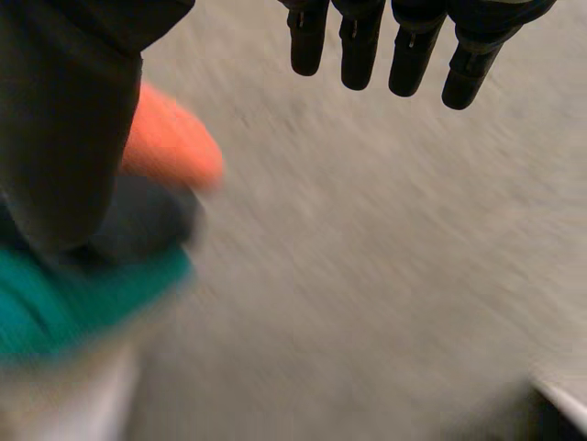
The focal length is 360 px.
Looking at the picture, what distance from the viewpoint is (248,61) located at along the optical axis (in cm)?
54.9

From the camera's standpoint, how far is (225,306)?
2.267ft

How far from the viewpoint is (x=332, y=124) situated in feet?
1.984

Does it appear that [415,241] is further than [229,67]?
Yes

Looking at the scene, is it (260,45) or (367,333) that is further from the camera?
(367,333)

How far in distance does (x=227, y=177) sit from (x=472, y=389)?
0.802m

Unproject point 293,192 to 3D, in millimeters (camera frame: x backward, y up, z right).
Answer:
(-634, 44, 5)

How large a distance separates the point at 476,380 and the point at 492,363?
2.31 inches

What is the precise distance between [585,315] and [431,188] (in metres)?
0.569

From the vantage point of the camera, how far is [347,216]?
0.668 m

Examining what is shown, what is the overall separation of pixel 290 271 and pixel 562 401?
2.678 ft

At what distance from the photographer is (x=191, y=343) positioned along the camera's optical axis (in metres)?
0.708

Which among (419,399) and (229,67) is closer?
(229,67)

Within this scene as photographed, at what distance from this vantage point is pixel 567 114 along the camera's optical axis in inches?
26.29

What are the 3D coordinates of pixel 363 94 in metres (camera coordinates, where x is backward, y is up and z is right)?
(-0.594, 0.203, 0.121)

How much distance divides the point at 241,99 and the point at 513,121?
0.493m

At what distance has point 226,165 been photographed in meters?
0.598

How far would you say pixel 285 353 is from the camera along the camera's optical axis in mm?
755

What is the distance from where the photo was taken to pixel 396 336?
0.791 metres

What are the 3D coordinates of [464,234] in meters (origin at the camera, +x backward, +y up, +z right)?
(-0.726, -0.035, 0.352)

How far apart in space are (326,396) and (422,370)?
23.4cm
